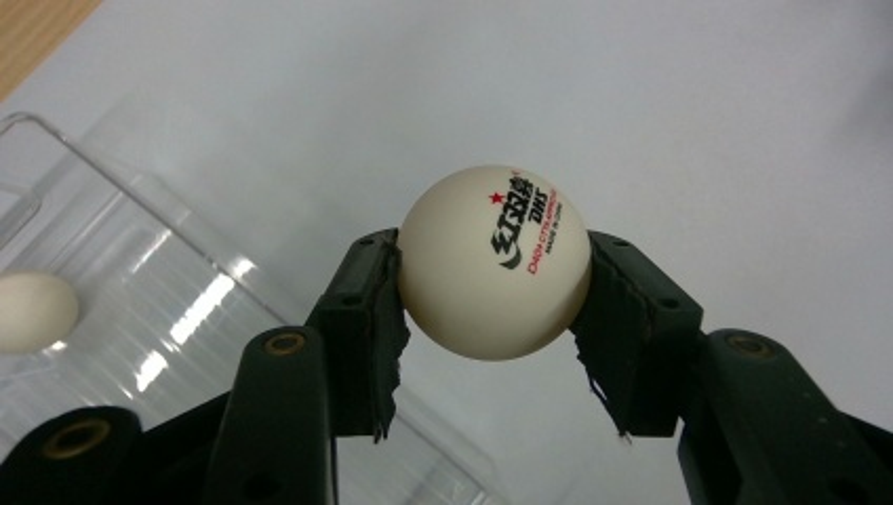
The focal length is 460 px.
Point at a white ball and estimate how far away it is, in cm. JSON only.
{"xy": [38, 299], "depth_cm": 21.0}
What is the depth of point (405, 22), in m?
0.26
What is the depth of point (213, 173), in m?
0.25
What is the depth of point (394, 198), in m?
0.25
